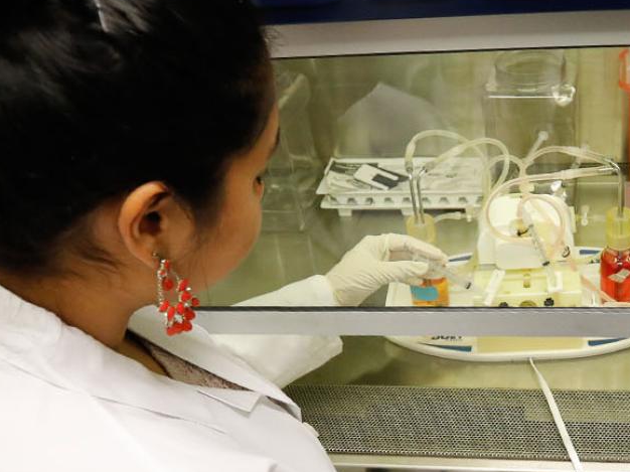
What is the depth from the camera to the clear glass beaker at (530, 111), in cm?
136.3
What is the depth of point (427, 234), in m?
1.283
